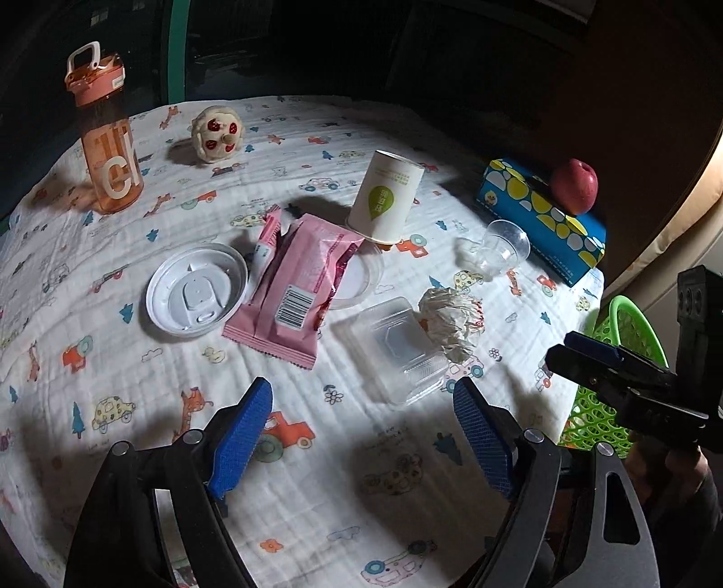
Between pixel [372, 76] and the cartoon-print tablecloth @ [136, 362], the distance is 82.7 cm.
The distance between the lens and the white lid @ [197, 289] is 21.5 cm.
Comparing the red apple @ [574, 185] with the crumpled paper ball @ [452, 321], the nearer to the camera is the crumpled paper ball.
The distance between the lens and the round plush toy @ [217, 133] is 29.0 cm.
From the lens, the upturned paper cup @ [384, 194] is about 24.6 cm away.
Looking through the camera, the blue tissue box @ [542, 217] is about 32.9 cm away.
